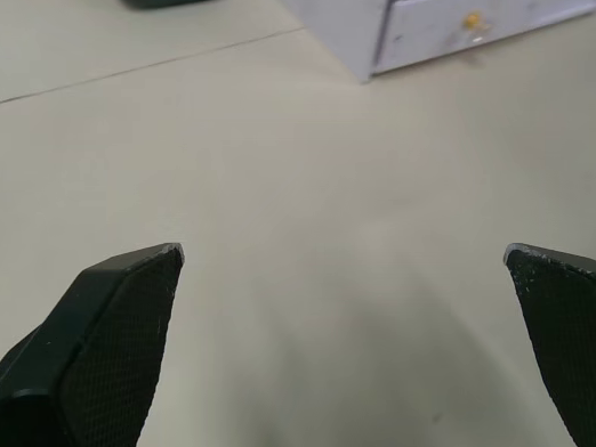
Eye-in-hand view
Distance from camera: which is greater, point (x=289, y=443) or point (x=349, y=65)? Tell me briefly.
point (x=349, y=65)

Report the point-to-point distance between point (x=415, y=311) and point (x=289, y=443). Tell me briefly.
8.2 cm or so.

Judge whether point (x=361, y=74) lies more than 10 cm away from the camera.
Yes

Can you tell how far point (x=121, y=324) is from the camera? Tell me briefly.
Approximately 6.9 cm.

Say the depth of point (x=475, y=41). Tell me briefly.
Estimated at 34.6 cm.

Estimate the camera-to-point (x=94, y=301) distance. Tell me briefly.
6.7 cm or so.

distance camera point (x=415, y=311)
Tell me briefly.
Depth: 20.7 cm.

